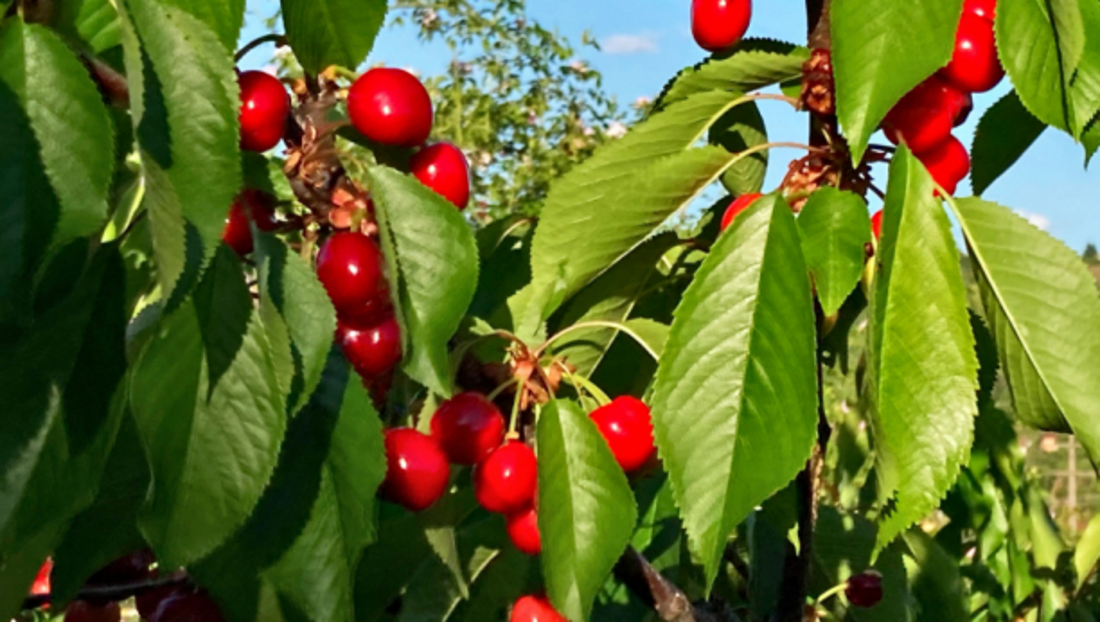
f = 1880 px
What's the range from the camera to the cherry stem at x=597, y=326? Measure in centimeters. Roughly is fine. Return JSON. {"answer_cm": 58}
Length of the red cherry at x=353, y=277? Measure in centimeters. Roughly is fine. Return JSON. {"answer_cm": 2}
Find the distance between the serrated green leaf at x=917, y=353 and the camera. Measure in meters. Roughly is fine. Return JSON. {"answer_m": 0.43}
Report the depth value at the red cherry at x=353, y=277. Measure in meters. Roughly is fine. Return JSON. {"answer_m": 0.46}
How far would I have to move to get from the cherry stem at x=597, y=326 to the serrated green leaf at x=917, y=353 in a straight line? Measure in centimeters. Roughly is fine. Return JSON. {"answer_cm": 17}
